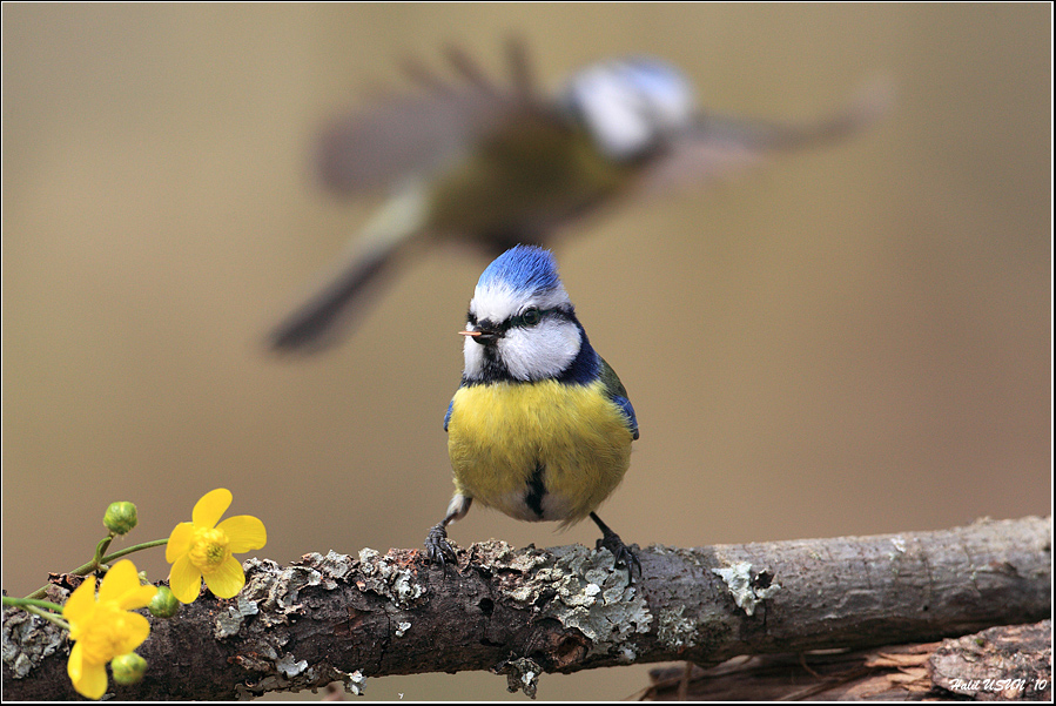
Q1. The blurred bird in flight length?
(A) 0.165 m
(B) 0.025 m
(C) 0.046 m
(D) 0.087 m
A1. A

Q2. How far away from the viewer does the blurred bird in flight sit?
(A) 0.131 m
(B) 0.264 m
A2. B

